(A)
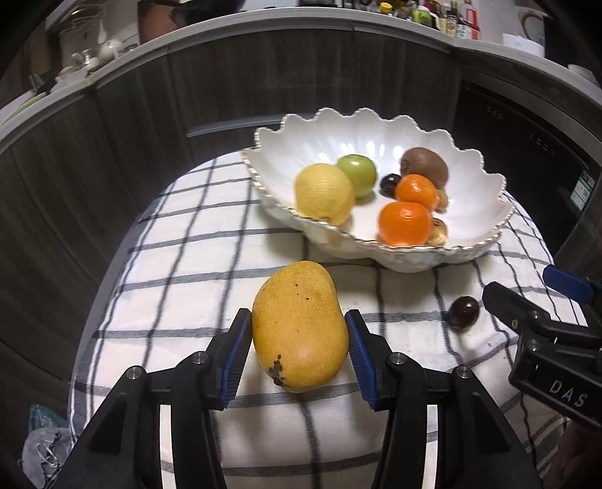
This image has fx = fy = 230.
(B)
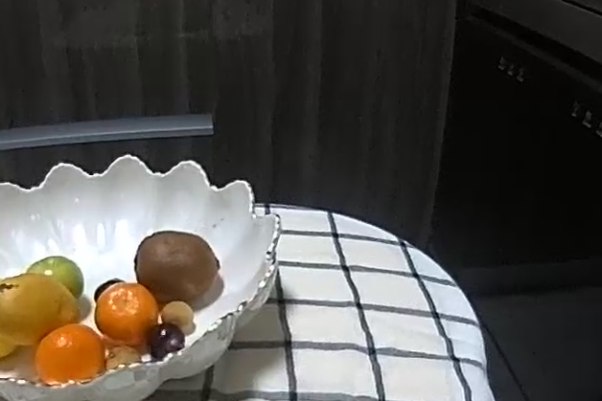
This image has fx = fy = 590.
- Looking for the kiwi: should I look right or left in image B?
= left
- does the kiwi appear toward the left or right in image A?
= right
